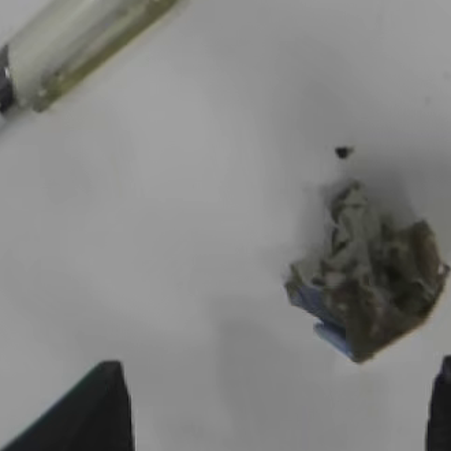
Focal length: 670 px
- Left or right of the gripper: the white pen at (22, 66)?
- Easy: left.
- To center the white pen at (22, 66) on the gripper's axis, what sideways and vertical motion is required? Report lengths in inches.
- You'd move 2.1 in to the left and 1.9 in up.
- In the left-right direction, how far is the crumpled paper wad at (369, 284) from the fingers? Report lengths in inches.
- About 0.8 in to the right, I think.
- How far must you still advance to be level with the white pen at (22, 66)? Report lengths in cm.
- 4.5 cm forward.
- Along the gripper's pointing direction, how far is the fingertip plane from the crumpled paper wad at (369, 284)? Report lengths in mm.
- Around 22 mm forward.
